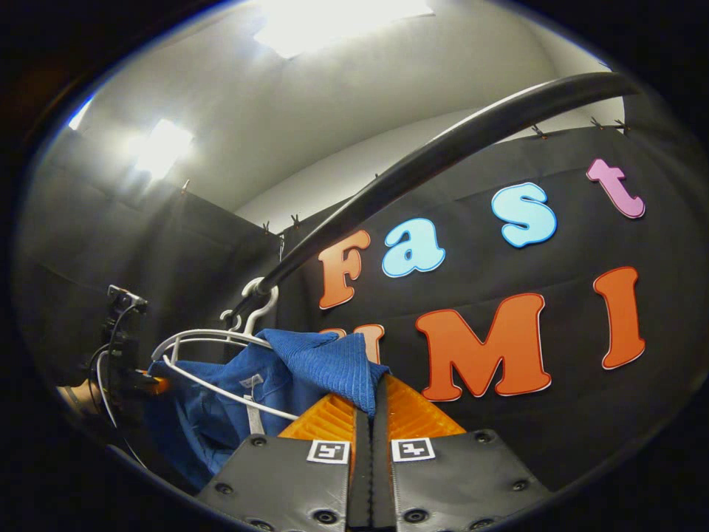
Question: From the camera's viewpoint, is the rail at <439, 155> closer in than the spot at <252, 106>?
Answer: Yes

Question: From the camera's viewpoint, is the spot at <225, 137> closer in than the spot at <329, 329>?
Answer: No

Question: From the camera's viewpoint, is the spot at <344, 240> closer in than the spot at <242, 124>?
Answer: Yes

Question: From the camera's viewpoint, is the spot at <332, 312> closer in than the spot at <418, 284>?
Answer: No

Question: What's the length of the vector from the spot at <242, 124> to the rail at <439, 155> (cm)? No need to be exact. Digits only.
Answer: 249

